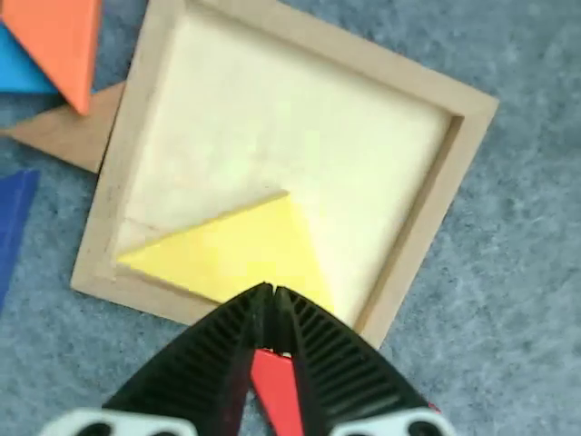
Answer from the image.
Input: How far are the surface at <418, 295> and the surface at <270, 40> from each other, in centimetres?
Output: around 11.7 centimetres
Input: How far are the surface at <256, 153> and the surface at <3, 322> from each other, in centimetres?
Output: around 12.3 centimetres
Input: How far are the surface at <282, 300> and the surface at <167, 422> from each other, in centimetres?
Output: around 4.8 centimetres
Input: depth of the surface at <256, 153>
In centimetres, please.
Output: around 15.3 centimetres
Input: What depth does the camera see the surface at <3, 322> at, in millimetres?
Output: around 164 millimetres
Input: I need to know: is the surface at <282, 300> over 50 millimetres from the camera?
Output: yes
